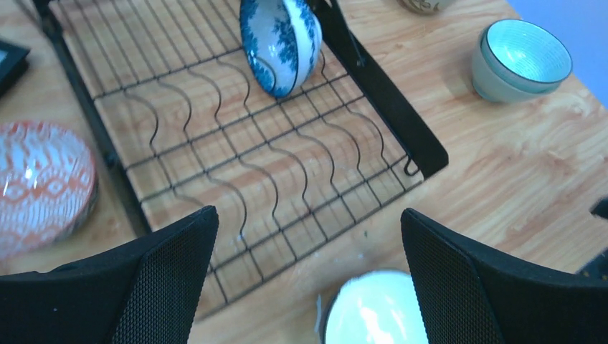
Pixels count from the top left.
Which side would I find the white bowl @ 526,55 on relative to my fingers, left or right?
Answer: right
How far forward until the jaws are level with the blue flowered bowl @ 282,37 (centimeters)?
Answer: 28.2 centimeters
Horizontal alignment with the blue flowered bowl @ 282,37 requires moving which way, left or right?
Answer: left
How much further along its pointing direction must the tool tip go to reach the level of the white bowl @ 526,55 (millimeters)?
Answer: 316 millimeters
